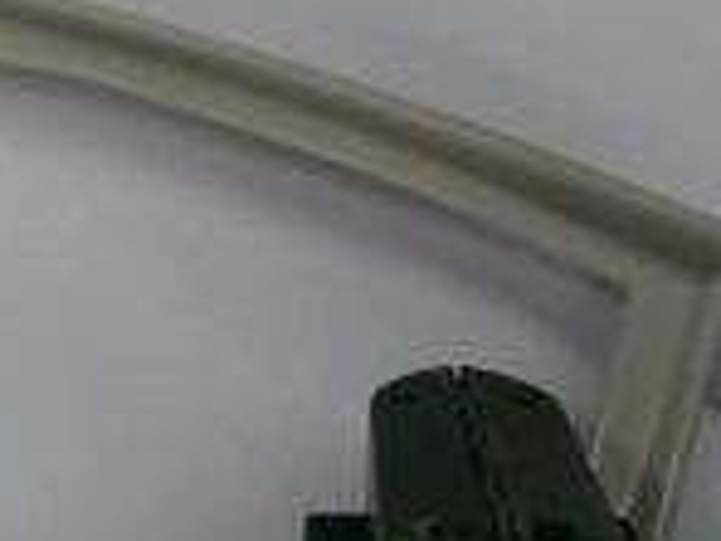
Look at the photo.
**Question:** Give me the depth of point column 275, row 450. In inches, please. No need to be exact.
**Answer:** Roughly 5 in

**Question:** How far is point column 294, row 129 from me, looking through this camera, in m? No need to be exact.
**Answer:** Roughly 0.13 m

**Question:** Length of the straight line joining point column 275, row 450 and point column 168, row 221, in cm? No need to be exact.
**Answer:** Roughly 3 cm

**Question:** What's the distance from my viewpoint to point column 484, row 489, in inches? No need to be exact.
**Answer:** Roughly 3 in

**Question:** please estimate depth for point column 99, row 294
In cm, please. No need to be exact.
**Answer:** Roughly 13 cm

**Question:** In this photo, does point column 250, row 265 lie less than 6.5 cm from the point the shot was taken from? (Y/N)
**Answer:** N

